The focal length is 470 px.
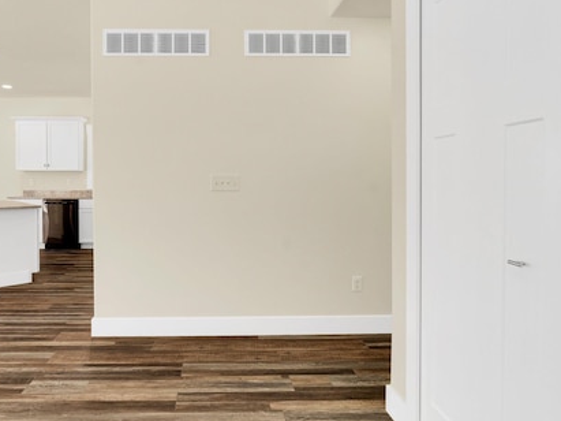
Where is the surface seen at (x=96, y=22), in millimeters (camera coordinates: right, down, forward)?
(-1391, -1419, 3363)

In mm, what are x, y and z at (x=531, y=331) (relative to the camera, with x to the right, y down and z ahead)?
(735, 355, 1532)

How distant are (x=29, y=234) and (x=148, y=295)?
2771 mm

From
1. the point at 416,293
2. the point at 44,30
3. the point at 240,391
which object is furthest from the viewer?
the point at 44,30

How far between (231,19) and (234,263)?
1.87m

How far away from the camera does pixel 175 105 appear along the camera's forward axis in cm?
350

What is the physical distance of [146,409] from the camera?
245 centimetres

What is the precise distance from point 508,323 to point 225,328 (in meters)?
2.36

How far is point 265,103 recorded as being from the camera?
3.61 meters

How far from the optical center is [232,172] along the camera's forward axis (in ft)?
11.8

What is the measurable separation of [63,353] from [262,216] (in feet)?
5.69

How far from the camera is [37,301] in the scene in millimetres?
4542

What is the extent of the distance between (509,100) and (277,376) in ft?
6.74

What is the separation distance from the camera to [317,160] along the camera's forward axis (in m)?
3.71

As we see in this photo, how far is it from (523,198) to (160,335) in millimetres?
2777

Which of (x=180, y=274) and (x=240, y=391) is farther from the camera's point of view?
(x=180, y=274)

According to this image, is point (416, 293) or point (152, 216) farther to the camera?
point (152, 216)

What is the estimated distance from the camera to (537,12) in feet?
4.74

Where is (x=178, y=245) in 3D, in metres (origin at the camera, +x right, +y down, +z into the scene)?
(-0.79, 0.27, 3.57)

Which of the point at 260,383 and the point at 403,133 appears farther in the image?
the point at 260,383

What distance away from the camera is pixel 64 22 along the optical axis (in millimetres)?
4323

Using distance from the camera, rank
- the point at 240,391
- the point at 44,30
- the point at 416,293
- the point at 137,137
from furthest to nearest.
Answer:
1. the point at 44,30
2. the point at 137,137
3. the point at 240,391
4. the point at 416,293

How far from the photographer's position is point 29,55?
538 centimetres
